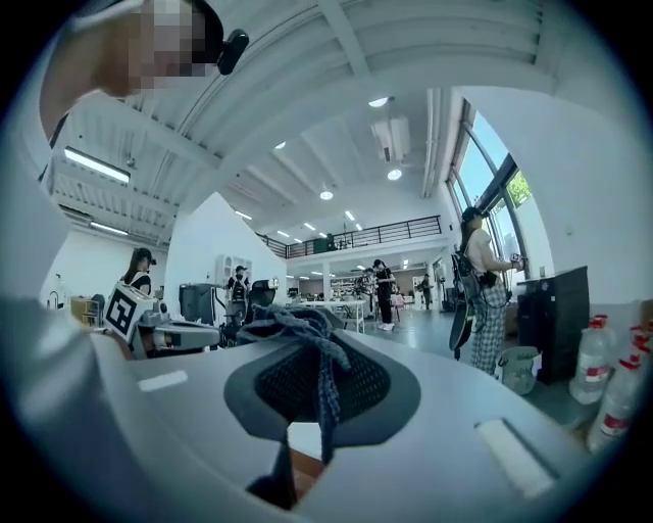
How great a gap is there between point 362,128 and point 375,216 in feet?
11.729

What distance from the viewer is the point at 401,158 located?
4.633 metres

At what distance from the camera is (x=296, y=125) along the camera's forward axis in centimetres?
111.3

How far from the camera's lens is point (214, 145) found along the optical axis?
131.1 centimetres

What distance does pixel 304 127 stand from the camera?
1.114m

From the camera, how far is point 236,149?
1389 millimetres

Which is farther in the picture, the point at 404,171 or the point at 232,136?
the point at 404,171

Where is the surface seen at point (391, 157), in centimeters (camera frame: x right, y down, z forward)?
(224.6, -344.1, 462.5)

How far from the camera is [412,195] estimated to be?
5814 mm

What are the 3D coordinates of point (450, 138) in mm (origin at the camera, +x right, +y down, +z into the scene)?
(3323, -3173, 2852)

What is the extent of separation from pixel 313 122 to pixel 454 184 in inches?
212.81

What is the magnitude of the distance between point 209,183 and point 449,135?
17.757 feet

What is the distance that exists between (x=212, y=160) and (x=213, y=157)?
0.060 metres

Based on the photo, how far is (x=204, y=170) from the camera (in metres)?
1.513

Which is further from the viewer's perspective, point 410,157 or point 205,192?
point 410,157

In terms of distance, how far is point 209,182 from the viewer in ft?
5.595
